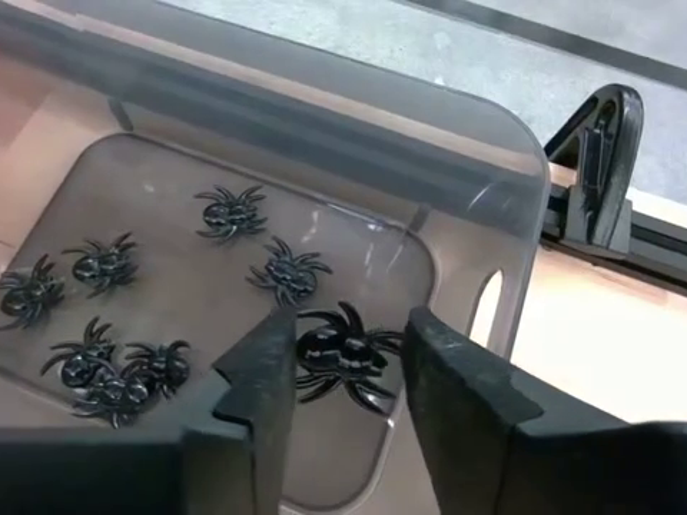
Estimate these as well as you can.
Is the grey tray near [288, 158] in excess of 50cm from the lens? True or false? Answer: False.
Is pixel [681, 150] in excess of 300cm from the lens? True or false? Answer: False.
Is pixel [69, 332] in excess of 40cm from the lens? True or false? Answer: False.
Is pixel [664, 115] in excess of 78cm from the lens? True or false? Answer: True.
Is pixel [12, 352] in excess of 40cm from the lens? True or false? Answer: False.
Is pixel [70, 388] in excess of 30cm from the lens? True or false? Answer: False.
